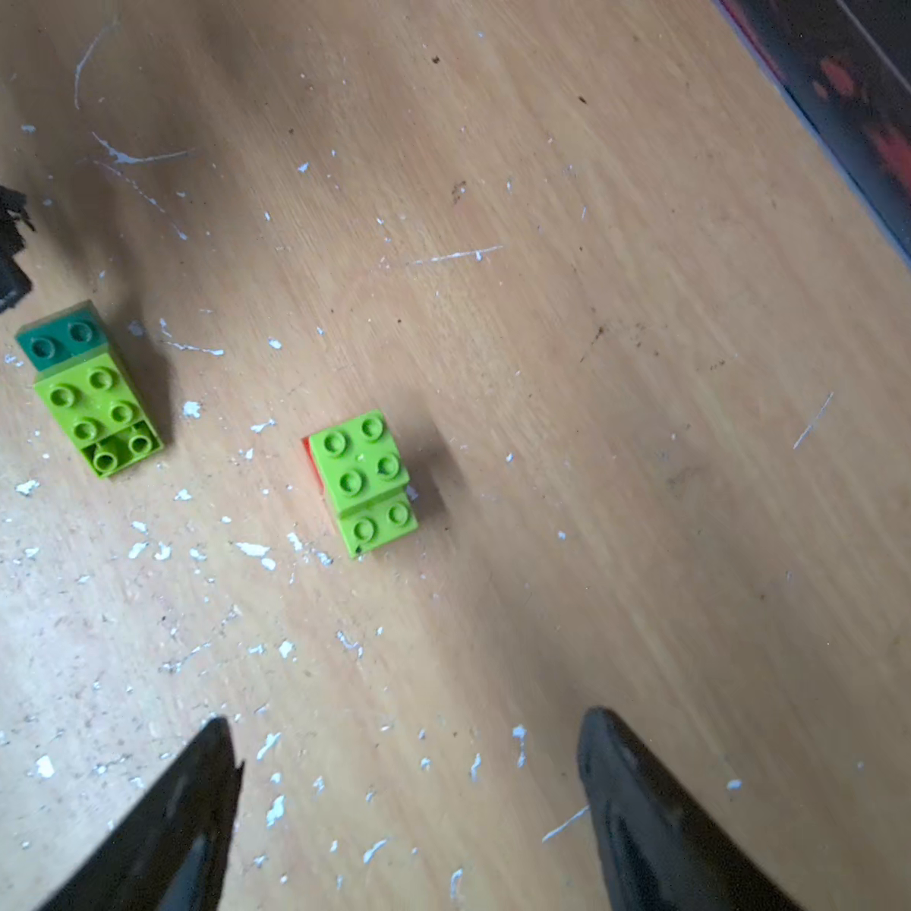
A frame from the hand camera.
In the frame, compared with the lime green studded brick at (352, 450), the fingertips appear lower.
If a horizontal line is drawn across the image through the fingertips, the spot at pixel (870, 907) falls below it.
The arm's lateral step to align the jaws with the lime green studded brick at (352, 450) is 0.8 in left.
